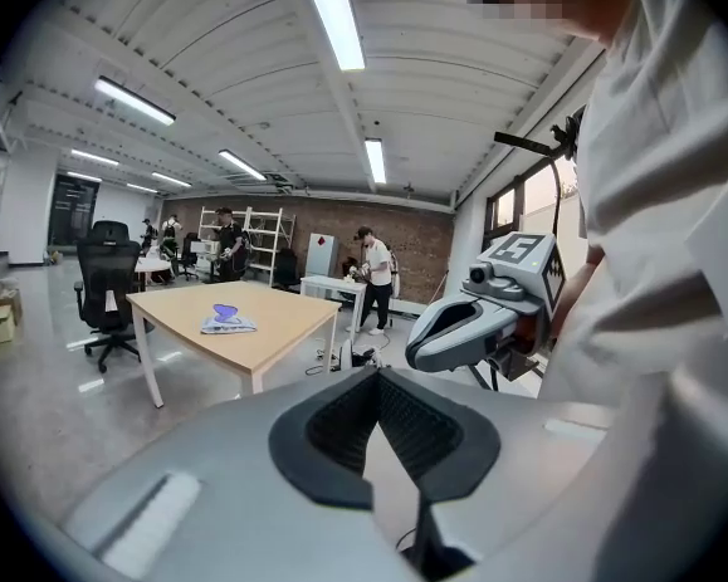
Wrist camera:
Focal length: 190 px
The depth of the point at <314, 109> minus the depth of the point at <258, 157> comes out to -1.06 metres.
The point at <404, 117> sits 1.73 metres from the camera.
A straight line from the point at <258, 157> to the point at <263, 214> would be 1.58 metres long.
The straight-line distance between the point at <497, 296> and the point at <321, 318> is 1.02 metres.
